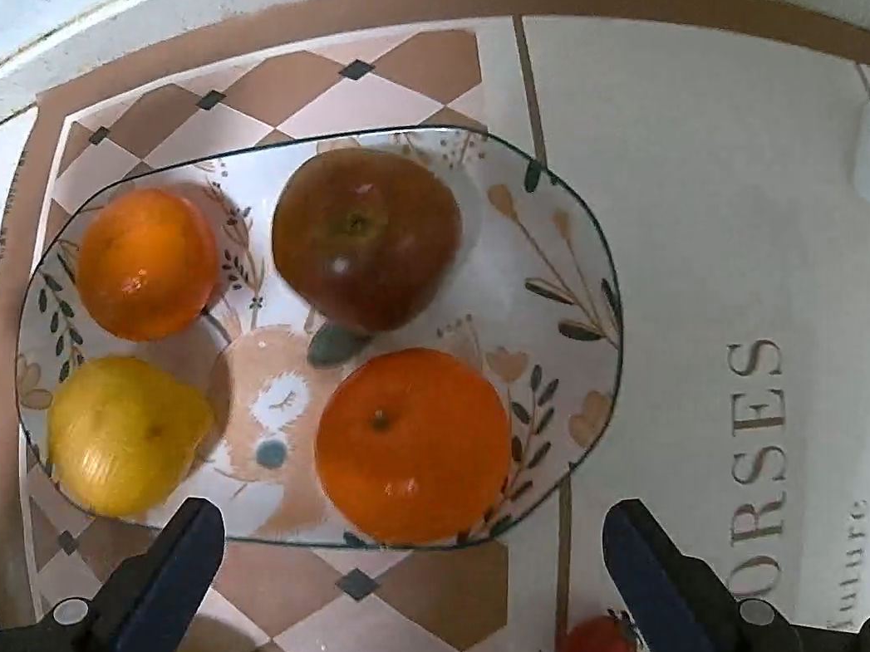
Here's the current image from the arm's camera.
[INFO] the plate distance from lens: 19.1 cm.
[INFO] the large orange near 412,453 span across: 5.9 cm.
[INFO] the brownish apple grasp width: 5.8 cm.
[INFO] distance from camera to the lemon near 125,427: 15.7 cm.
